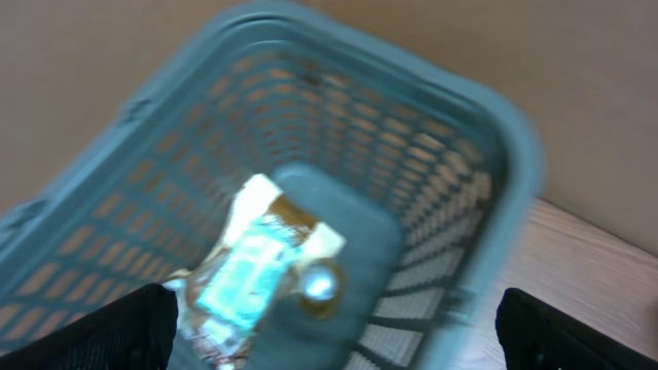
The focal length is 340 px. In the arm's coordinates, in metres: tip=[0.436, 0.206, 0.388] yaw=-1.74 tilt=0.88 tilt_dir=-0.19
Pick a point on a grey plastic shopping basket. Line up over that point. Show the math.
Grey plastic shopping basket: pixel (394, 147)
Where the gripper would land: (322, 330)
Gap right in the picture: about 0.074 m
Gap up in the picture: about 0.179 m
Picture right, in the arm's axes = (cos(yaw), sin(yaw)) = (cos(-1.74), sin(-1.74)) = (-0.168, -0.986)
Picture up, in the arm's axes = (-sin(yaw), cos(yaw)) = (0.986, -0.168)
Move = gap right * picture right + gap up * picture up = 0.074 * (-0.168, -0.986) + 0.179 * (0.986, -0.168) = (0.164, -0.103) m
Target = tip + move = (0.436, 0.206) + (0.164, -0.103) = (0.600, 0.103) m
Distance to move = sqrt(0.164^2 + (-0.103)^2) = 0.194 m
Lined up to begin with (within 0.02 m)? 0.194 >= 0.02, so no
